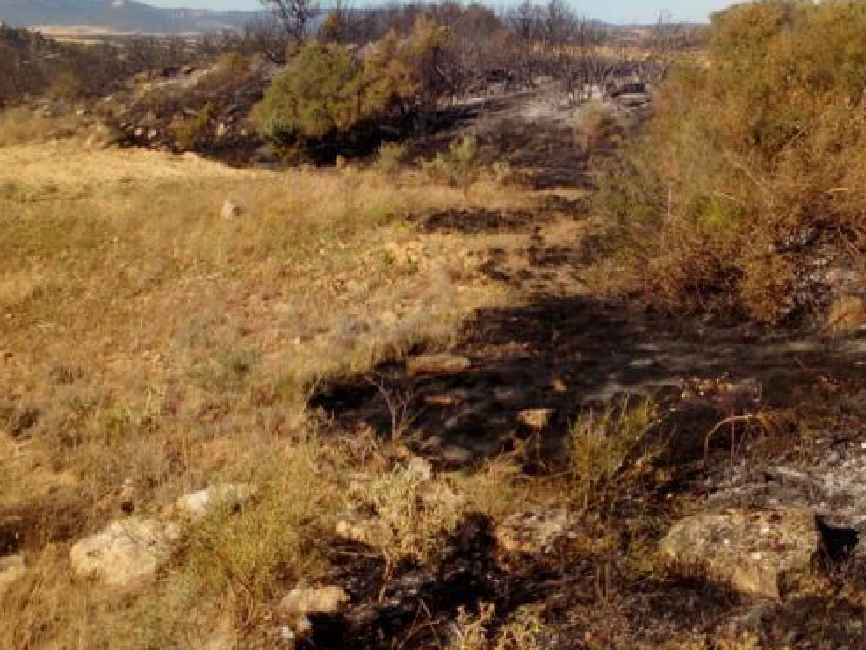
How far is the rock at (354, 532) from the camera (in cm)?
362.7
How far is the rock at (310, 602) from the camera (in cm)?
307.4
